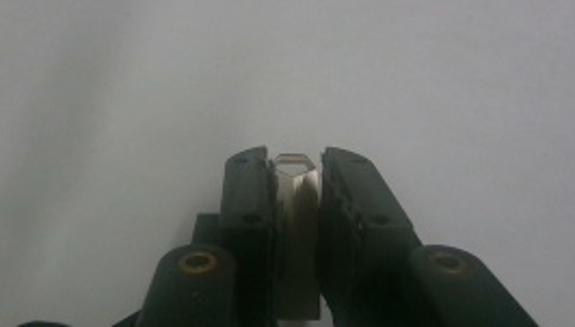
1. Can you tell how far the point at (524, 40) is from the camera?
[A] 15 centimetres [B] 22 centimetres
A
2. What's the z-distance of the point at (359, 92) from the camera?
[A] 27 centimetres [B] 51 centimetres [C] 14 centimetres
C
3. Camera-to-point at (541, 178) range?
[A] 14 centimetres [B] 5 centimetres [C] 8 centimetres [D] 3 centimetres
A
4. What's the camera's distance to the point at (431, 232)?
[A] 46 centimetres [B] 24 centimetres [C] 13 centimetres [D] 88 centimetres
C
5. Depth of the point at (502, 79) from the viewer?
[A] 30 centimetres [B] 15 centimetres
B
6. Judge whether the point at (275, 3) lies more than 27 centimetres away from the camera.
[A] No [B] Yes
A
7. How far does the point at (375, 308) lie from the point of view of this shot?
[A] 8 centimetres [B] 11 centimetres
A
8. Q: distance between the point at (502, 79) and the point at (275, 3)?
[A] 4 centimetres [B] 7 centimetres
B
